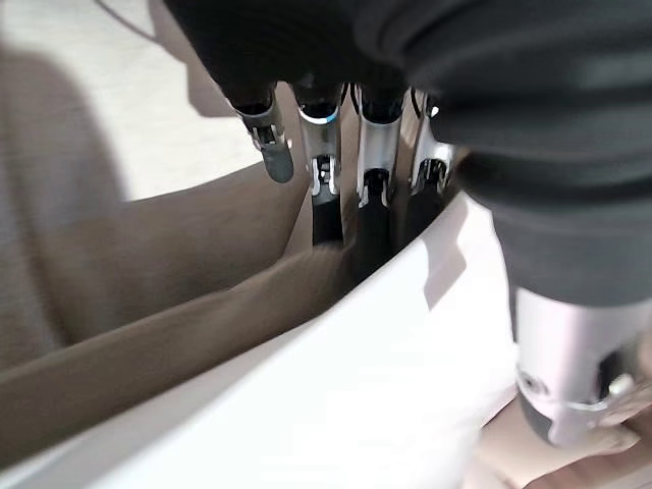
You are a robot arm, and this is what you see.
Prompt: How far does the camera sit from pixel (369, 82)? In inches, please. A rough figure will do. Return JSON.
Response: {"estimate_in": 3}

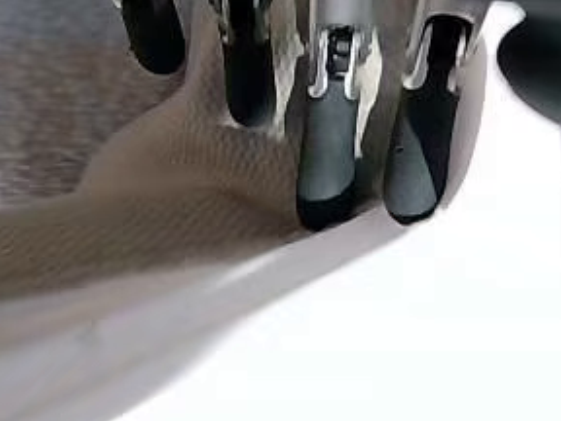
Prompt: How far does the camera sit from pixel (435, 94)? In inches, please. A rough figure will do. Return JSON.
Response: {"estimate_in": 5}

